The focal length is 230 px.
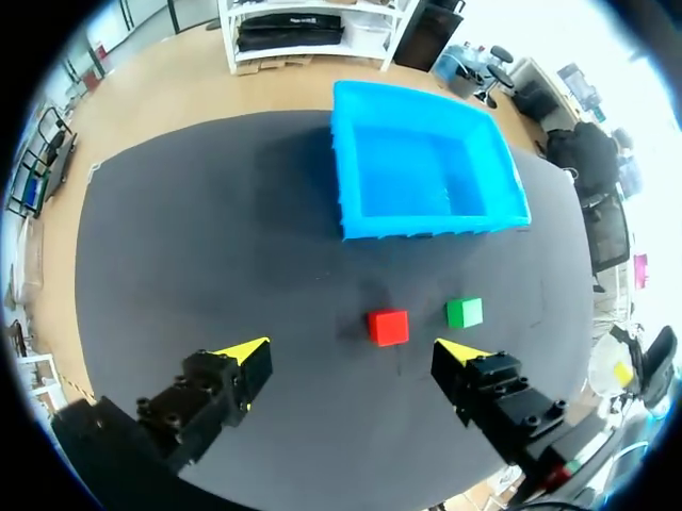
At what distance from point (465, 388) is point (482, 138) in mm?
326

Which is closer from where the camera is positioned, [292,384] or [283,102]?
[292,384]

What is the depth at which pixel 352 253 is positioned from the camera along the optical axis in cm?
23.0

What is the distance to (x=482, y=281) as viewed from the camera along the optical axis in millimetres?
256

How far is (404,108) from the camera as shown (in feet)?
0.718

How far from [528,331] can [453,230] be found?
0.228m

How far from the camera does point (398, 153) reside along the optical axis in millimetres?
254

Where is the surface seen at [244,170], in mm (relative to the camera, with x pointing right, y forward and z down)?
(-122, 221, -102)

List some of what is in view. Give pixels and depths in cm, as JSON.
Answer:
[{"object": "table", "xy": [213, 234], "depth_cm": 20.5}, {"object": "red cube", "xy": [388, 326], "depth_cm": 19.6}]

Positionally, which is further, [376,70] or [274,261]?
[376,70]

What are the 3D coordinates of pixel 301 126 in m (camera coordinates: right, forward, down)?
(-0.063, 0.243, -0.170)

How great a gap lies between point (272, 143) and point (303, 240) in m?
0.130

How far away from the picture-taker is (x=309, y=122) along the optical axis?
245 millimetres

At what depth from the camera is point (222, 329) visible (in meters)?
0.190

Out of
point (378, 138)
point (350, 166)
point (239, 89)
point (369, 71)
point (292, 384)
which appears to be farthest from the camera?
point (369, 71)

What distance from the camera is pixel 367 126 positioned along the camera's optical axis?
24.5 centimetres

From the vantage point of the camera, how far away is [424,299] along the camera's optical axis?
23.6 cm

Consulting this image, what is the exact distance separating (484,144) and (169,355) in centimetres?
48.1
